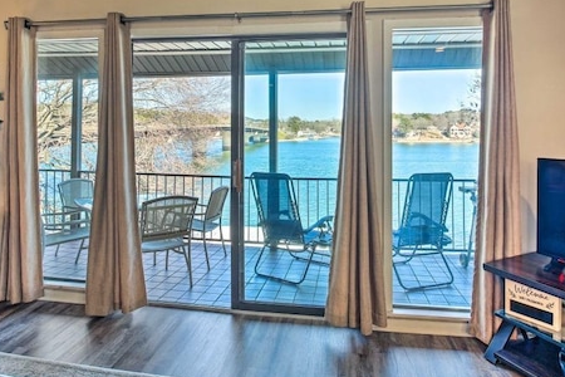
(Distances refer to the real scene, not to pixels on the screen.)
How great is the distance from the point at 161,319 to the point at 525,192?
266cm

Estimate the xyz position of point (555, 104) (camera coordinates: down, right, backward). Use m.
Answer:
(-0.56, 1.77, -2.93)

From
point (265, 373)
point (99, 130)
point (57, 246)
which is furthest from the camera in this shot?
point (57, 246)

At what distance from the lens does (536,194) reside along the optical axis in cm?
292

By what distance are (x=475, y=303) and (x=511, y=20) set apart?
1.89m

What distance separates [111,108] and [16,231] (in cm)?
124

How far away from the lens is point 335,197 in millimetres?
3138

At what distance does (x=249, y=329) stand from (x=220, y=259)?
1.32 meters

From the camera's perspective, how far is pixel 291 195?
3.24 meters

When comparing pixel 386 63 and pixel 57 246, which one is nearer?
pixel 386 63

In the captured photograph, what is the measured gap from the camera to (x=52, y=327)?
9.37 feet

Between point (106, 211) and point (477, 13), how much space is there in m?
2.93

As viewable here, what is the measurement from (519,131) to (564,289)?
41.8 inches

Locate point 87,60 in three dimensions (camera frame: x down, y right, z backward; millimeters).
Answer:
(-1049, -1608, -3228)

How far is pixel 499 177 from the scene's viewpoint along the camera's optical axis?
283 centimetres

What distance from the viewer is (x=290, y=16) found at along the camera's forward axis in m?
2.93

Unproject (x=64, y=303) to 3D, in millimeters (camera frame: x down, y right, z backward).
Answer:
(922, -1752, -3256)

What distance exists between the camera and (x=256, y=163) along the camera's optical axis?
3207 mm

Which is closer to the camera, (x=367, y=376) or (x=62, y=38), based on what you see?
(x=367, y=376)

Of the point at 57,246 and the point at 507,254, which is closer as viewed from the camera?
the point at 507,254

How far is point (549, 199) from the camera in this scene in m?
2.69

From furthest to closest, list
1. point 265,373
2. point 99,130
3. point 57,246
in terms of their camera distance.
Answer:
point 57,246 > point 99,130 > point 265,373

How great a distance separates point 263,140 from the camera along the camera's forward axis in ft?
10.5
